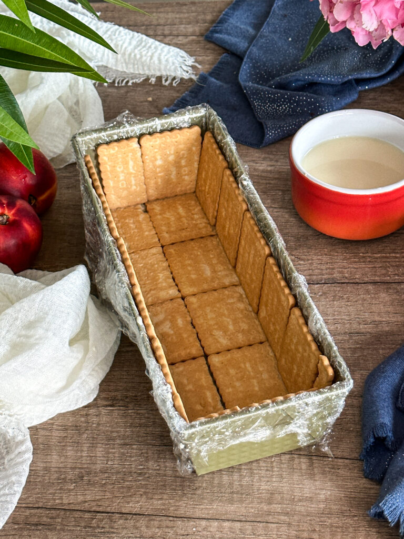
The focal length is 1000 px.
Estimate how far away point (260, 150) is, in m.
0.789
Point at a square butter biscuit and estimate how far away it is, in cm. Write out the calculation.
Location: (252, 260)
Edge pixels: (249, 212), (254, 311)
Apparent span = sqrt((254 - 249)**2 + (311 - 212)**2) = 99 px
Physical span ~ 6.6 cm
Distance = focal length * physical span / apparent span = 1000 * 6.6 / 99 = 66.7 cm
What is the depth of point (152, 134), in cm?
72.8
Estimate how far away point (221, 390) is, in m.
0.637
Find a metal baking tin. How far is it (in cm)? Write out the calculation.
Location: (117, 293)
Edge pixels: (114, 120), (276, 452)
Apparent span = sqrt((276 - 114)**2 + (452 - 120)**2) = 369 px
Physical span ~ 21.9 cm
Distance = focal length * physical span / apparent span = 1000 * 21.9 / 369 = 59.3 cm
